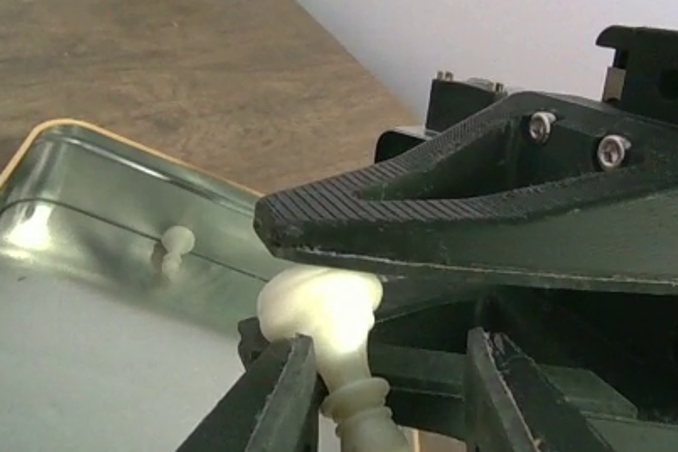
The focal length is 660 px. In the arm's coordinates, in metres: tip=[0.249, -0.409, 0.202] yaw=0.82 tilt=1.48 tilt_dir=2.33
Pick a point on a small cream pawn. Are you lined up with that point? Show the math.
Small cream pawn: pixel (326, 306)
Going straight down, the gripper lands at: (382, 386)
Offset right in the picture: about -0.012 m
Offset up in the picture: about 0.005 m
Picture right, in the arm's axes = (cos(yaw), sin(yaw)) = (cos(0.82), sin(0.82)) = (0.682, 0.731)
Picture up, in the arm's axes = (-sin(yaw), cos(yaw)) = (-0.731, 0.682)
Move = offset right * picture right + offset up * picture up = -0.012 * (0.682, 0.731) + 0.005 * (-0.731, 0.682) = (-0.012, -0.005) m
Target = tip + move = (0.249, -0.409) + (-0.012, -0.005) = (0.237, -0.414) m
Distance to move = sqrt((-0.012)^2 + (-0.005)^2) = 0.013 m
Lined up (within 0.02 m)? 0.013 < 0.02, so yes
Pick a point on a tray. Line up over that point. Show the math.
Tray: pixel (49, 366)
Going straight down, the gripper lands at: (382, 386)
Offset right in the picture: about -0.039 m
Offset up in the picture: about 0.111 m
Picture right, in the arm's axes = (cos(yaw), sin(yaw)) = (cos(0.82), sin(0.82)) = (0.682, 0.731)
Picture up, in the arm's axes = (-sin(yaw), cos(yaw)) = (-0.731, 0.682)
Move = offset right * picture right + offset up * picture up = -0.039 * (0.682, 0.731) + 0.111 * (-0.731, 0.682) = (-0.108, 0.047) m
Target = tip + move = (0.249, -0.409) + (-0.108, 0.047) = (0.141, -0.362) m
Distance to move = sqrt((-0.108)^2 + 0.047^2) = 0.118 m
Lined up before moving (within 0.02 m)? 0.118 >= 0.02, so no
